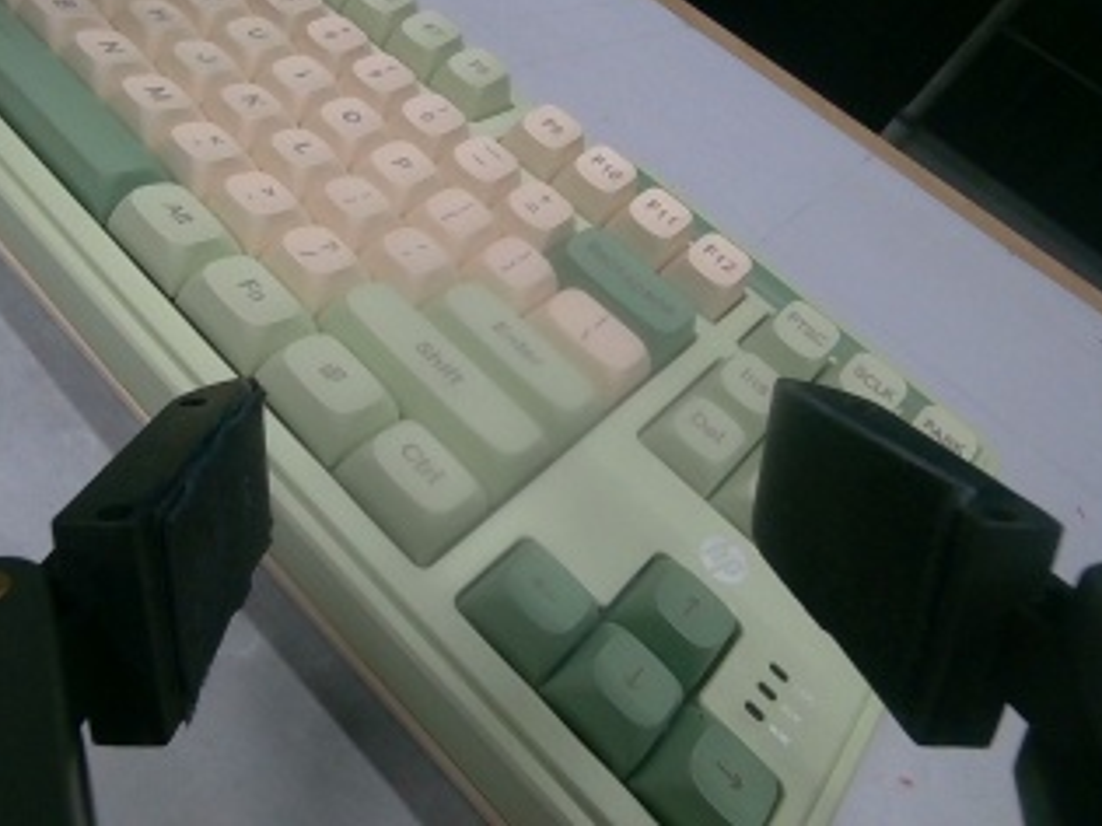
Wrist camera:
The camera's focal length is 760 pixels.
After spinning the image a full circle, would the keyboard at (271, 183) lie right or left of centre? Return JSON.
Answer: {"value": "left"}
If the keyboard at (271, 183) were pushed a little toward the left edge of the frame, would it get farther from the centre? Return JSON.
Answer: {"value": "yes"}
